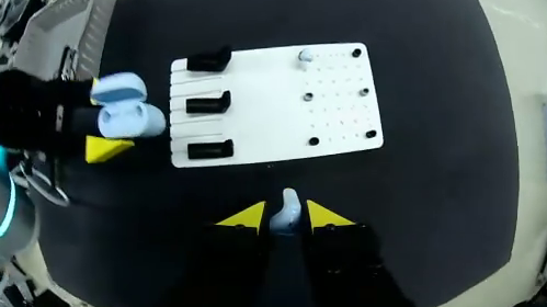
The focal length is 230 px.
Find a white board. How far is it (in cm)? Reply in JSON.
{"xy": [275, 115], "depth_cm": 30.8}
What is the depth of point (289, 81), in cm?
31.7
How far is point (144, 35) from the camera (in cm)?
32.5
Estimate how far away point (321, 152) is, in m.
0.30
